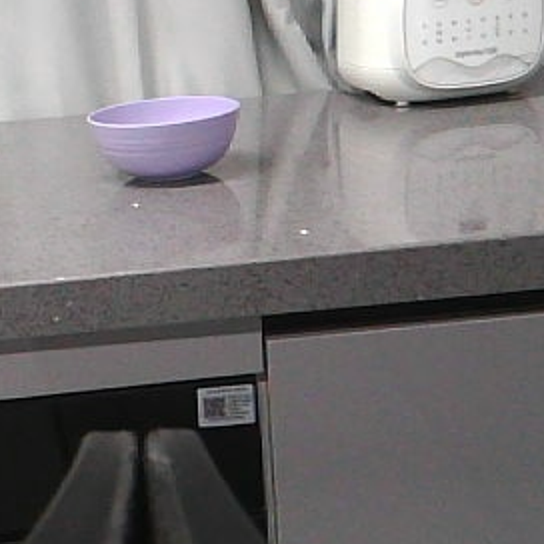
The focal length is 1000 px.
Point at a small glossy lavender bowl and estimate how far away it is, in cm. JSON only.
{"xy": [165, 139], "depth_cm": 82.4}
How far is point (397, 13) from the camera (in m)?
1.043
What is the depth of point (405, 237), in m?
0.672
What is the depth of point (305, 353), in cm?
68.6
